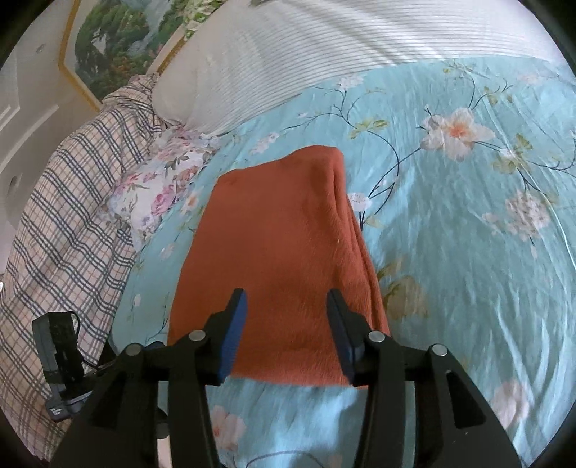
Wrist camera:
1. Between the spot at (236, 252) and the pink floral fabric at (158, 180), which is nearer the lens?
the spot at (236, 252)
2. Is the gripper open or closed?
Open.
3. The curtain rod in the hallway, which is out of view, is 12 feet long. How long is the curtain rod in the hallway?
12 feet.
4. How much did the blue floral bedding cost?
I can't tell the price of the blue floral bedding from the photo.
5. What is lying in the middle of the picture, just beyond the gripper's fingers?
It is a piece of reddish-brown fabric.
6. Length of the straight line joining the pink floral fabric at (158, 180) and the spot at (127, 260)? In mm, please. A rough figure will do.
around 264 millimetres
